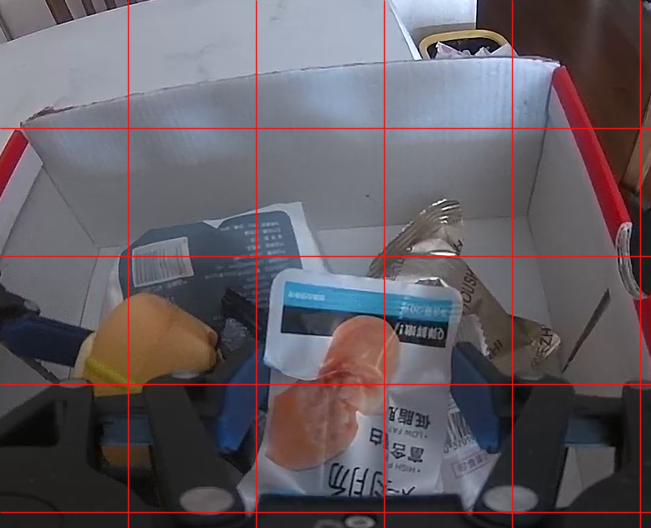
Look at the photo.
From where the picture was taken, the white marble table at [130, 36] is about 49.6 centimetres away.
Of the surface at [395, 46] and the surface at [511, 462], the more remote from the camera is the surface at [395, 46].
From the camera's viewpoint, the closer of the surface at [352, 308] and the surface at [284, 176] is the surface at [352, 308].
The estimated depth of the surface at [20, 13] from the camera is 112.0 centimetres.
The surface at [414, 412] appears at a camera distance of 15.3 centimetres.
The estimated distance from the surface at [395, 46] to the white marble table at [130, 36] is 29.3 centimetres.
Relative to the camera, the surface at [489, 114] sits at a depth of 22.8 centimetres.
